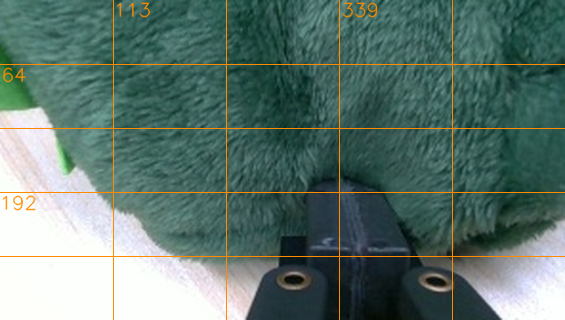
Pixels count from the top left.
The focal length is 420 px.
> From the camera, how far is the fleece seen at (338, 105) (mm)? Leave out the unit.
95
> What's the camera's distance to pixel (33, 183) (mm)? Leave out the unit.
141
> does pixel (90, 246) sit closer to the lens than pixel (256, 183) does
no
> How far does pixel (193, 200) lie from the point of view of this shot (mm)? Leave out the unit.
105
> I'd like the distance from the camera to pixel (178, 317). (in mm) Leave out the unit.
113
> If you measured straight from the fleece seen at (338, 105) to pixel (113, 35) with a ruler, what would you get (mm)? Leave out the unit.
50
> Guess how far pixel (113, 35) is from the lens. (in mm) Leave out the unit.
89
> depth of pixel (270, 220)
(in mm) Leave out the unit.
92
